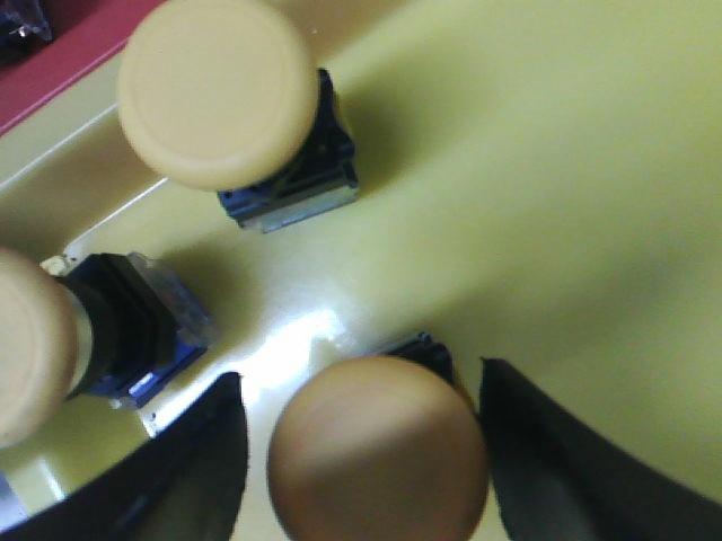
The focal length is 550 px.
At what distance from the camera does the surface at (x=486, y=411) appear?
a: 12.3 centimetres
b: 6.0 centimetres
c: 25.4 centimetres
a: 12.3 centimetres

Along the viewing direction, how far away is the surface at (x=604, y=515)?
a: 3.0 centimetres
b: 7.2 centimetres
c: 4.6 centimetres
b: 7.2 centimetres

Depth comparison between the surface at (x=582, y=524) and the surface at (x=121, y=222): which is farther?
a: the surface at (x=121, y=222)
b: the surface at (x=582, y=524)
a: the surface at (x=121, y=222)

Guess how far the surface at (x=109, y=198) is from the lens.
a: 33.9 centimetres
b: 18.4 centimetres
b: 18.4 centimetres

